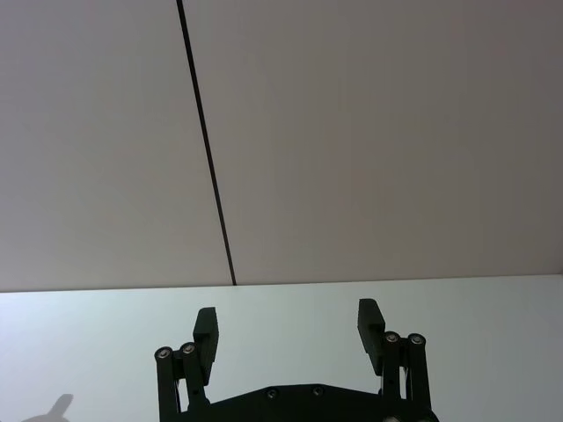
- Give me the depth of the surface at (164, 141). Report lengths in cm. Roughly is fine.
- It's 32 cm away.
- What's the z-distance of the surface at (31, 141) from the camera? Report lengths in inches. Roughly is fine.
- 13 in or so.
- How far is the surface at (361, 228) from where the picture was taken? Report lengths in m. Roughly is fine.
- The surface at (361, 228) sits about 0.38 m away.
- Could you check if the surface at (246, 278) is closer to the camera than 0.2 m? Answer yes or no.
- no
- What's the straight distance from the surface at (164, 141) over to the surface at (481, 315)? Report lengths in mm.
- Just about 383 mm.
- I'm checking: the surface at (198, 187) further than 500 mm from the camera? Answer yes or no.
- no
